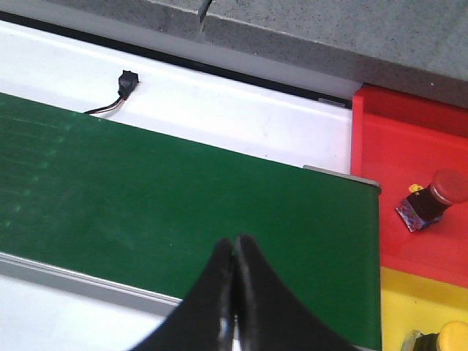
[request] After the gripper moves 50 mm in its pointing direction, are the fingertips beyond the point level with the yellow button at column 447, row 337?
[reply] no
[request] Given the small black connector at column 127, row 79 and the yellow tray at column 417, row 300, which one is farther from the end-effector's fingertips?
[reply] the small black connector
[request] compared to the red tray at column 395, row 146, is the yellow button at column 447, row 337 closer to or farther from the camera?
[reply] closer
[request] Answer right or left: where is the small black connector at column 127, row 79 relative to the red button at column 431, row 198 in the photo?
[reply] left
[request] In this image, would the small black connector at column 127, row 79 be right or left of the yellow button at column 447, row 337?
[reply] left
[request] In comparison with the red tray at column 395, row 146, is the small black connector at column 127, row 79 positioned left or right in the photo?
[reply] left
